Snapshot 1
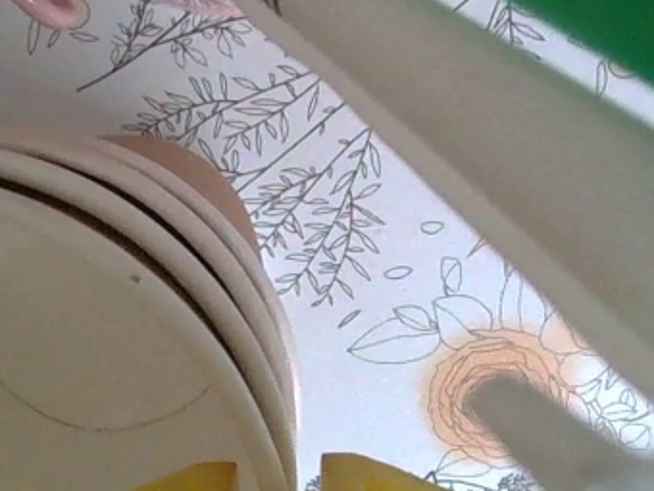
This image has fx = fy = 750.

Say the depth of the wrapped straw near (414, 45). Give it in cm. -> 4.9 centimeters
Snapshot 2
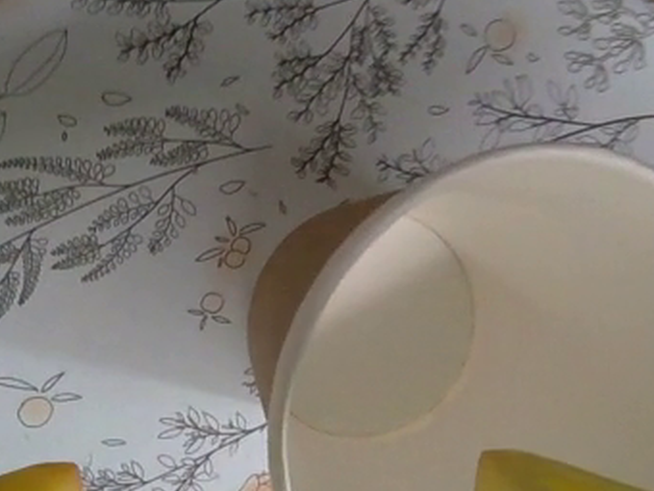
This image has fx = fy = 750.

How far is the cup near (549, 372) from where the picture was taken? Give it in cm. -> 18.7 centimeters
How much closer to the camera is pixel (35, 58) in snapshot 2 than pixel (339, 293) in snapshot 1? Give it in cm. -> 3.4 centimeters
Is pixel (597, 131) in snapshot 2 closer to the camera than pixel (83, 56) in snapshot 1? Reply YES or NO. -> NO
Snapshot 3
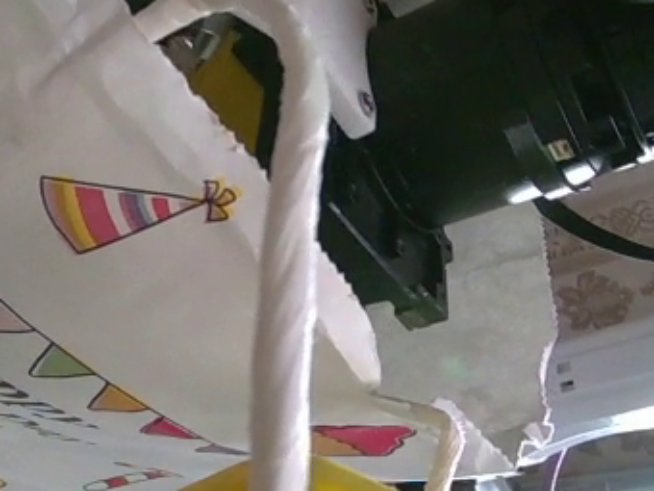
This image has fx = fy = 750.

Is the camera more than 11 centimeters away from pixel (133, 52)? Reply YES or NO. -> NO
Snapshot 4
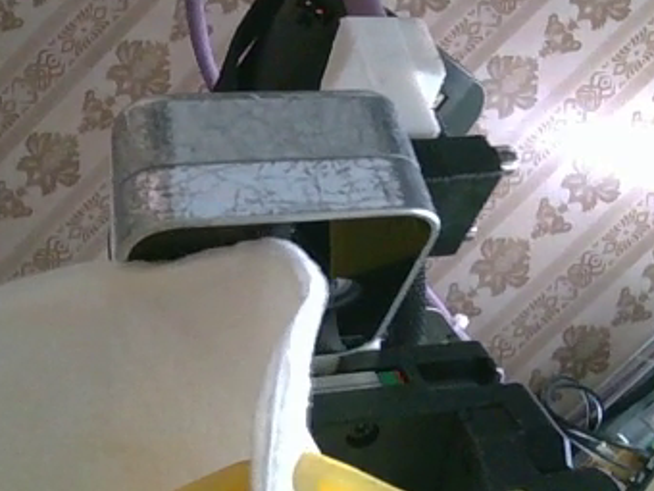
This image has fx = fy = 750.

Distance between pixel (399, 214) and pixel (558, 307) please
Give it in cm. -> 80.0 centimeters
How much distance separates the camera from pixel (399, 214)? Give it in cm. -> 10.5 centimeters
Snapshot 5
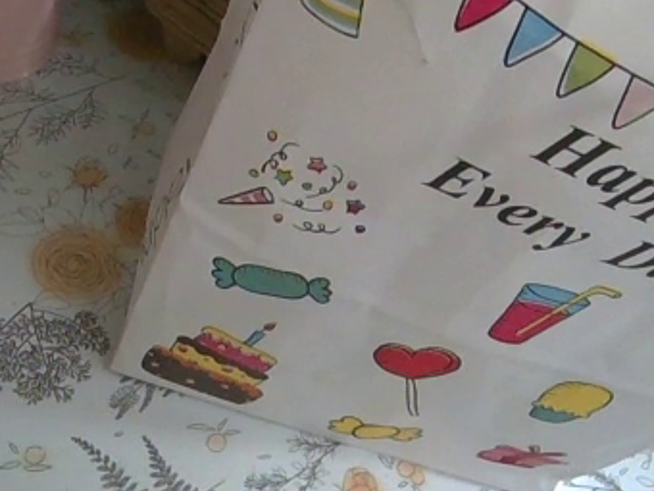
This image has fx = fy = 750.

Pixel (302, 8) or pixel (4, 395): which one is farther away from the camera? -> pixel (4, 395)
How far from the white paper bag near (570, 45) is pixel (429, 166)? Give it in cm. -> 4.7 centimeters
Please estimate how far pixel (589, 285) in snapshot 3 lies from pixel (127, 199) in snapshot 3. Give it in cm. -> 72.6 centimeters
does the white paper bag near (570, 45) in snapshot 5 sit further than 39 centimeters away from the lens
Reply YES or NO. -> NO
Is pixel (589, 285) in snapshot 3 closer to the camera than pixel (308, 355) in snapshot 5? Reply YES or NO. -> NO
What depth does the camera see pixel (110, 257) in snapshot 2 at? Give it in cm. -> 18.8 centimeters
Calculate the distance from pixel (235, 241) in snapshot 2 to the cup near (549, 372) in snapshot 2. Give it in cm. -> 8.4 centimeters
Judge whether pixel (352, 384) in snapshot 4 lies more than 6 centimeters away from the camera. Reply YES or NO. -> YES
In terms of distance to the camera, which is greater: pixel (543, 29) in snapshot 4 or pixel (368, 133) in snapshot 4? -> pixel (543, 29) in snapshot 4
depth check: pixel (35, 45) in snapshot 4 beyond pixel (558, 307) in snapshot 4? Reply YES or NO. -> NO
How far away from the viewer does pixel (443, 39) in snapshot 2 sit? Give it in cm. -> 20.8 centimeters
